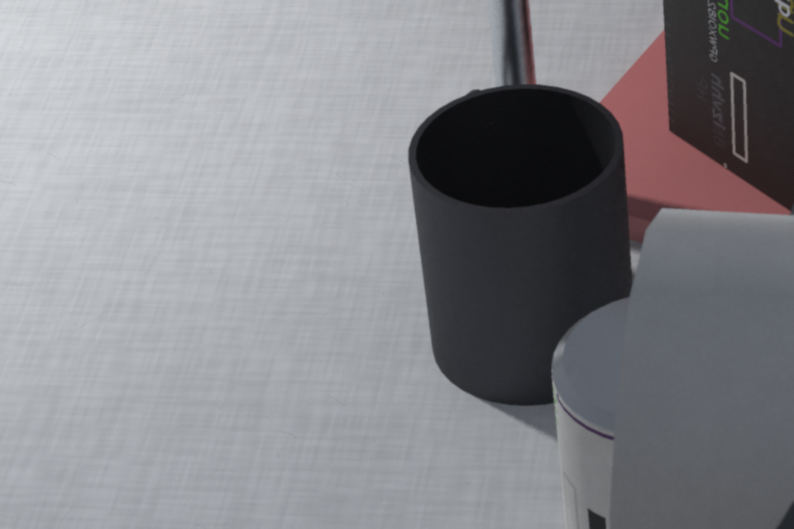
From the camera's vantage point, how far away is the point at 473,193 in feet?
3.515

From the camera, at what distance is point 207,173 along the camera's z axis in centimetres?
119.0

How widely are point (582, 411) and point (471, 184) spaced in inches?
8.25

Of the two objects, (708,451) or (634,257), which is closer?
(708,451)

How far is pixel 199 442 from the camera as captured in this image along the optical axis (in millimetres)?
1047

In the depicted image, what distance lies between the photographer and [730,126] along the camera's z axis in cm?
111.0

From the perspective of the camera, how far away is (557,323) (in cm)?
101.8

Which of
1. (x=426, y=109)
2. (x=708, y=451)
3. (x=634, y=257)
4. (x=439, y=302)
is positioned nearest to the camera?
(x=708, y=451)

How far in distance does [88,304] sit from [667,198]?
0.832ft

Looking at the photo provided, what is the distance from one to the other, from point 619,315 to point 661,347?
1.355ft

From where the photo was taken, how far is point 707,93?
1.114 metres

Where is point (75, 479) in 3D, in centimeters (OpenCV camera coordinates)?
(-12.8, 8.6, 103.8)

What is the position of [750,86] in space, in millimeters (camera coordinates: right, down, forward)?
(147, -74, 1084)

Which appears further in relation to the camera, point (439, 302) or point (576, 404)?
point (439, 302)

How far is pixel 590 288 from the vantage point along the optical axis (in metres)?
1.015

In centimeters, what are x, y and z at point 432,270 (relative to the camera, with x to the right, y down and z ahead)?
(1.4, 0.2, 102.7)

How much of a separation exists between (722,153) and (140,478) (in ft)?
0.956

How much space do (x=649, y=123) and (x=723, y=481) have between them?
2.231ft

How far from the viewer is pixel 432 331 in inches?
41.65

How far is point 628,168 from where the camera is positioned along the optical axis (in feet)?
3.731

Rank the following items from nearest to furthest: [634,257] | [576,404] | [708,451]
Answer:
[708,451], [576,404], [634,257]

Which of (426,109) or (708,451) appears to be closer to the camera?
(708,451)

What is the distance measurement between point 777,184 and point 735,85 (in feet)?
0.151
